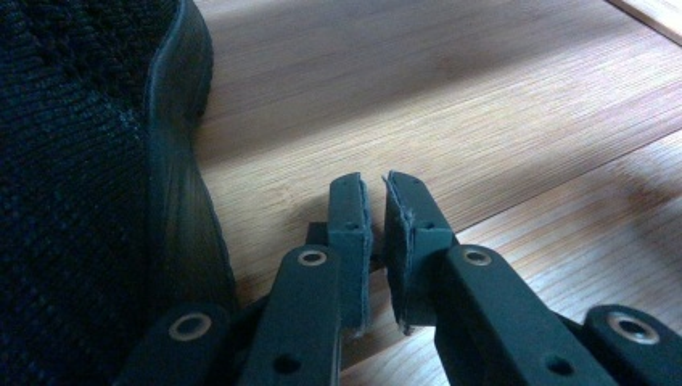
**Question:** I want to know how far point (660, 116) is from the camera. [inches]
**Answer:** 5.4 in

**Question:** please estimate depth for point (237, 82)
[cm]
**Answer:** 14.6 cm

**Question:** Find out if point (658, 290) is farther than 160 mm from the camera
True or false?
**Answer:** False

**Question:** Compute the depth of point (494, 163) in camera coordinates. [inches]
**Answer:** 4.9 in

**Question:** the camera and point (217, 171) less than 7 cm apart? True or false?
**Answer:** False

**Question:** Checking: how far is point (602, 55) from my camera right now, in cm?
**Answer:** 15.7 cm

